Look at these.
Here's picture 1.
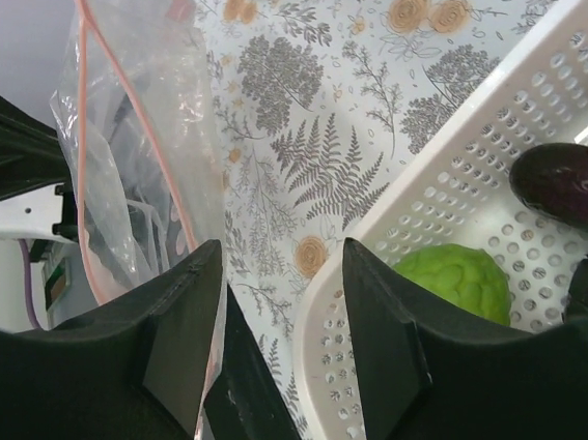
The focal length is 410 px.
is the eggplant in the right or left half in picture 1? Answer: right
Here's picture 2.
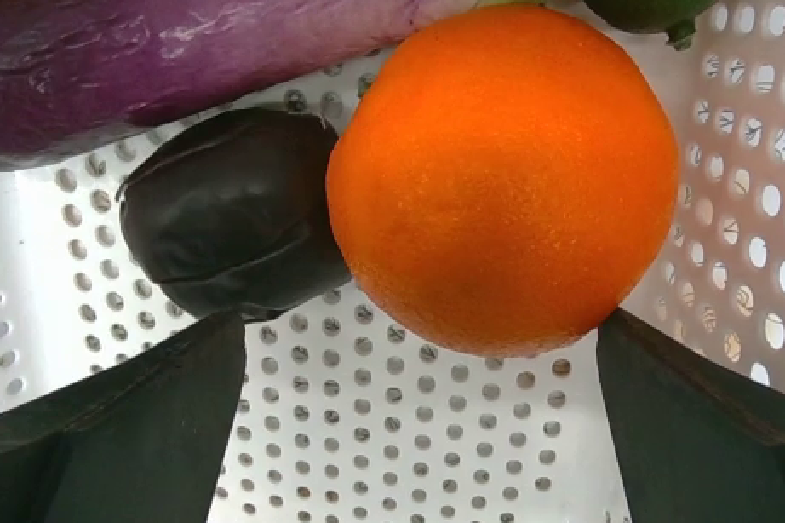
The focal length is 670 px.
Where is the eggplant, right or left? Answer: left
